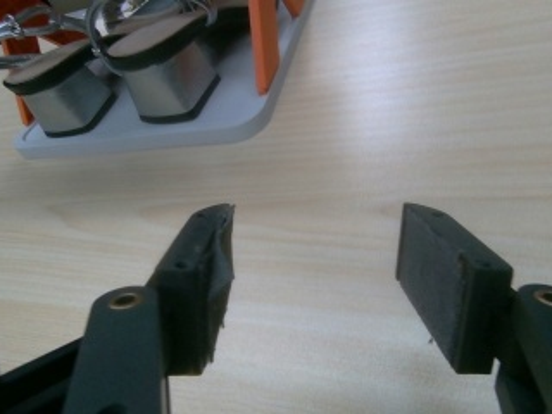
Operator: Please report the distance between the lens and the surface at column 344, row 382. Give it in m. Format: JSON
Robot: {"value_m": 0.14}
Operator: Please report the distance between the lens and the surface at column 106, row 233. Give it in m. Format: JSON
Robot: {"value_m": 0.23}
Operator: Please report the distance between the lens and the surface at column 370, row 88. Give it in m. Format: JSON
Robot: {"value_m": 0.24}
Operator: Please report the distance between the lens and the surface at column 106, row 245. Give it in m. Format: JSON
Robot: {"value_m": 0.23}
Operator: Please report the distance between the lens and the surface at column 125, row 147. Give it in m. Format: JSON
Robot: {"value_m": 0.28}
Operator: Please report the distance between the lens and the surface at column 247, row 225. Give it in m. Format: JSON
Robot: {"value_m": 0.20}
